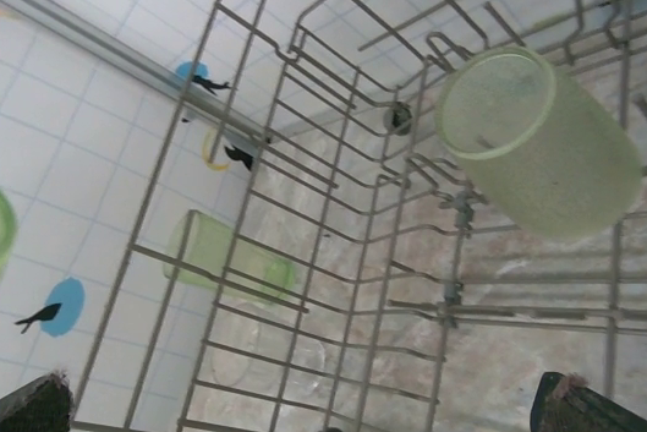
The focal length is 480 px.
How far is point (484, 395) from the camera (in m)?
0.338
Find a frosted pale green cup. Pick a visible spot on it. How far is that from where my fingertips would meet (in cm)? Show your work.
Where the fingertips would meet: at (299, 400), depth ≈ 9.5 cm
Frosted pale green cup: at (538, 146), depth ≈ 21.5 cm
Ahead = object depth − fingertip depth = 21.5 − 9.5 = 12.0 cm
Right of the fingertips ≈ 11.1 cm
Down from the fingertips ≈ -7.1 cm
Straight-line distance = √(ahead² + right² + down²) = √(12.0² + 11.1² + (-7.1)²) = 17.8 cm
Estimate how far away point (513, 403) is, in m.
0.320
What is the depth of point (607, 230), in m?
0.315
